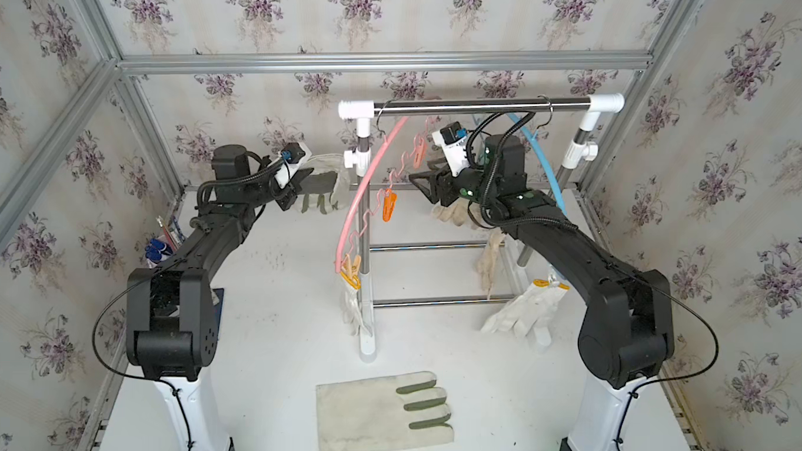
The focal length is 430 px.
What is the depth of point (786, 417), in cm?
70.1
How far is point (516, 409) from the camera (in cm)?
83.9
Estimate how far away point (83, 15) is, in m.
0.853
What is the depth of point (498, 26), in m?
0.950
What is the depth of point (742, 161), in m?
0.789
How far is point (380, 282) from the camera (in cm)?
100.3
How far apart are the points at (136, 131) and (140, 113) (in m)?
0.052
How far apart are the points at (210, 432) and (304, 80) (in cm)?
78.0
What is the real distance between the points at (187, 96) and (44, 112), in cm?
33.3
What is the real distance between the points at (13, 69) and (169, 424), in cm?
62.1
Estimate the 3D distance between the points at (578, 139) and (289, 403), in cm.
78.4
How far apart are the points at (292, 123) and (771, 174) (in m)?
0.992
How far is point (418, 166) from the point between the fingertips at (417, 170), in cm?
1.9
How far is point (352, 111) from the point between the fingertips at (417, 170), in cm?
26.9
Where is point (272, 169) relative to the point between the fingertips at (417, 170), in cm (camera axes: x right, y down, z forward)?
-28.7, 0.5, -4.7
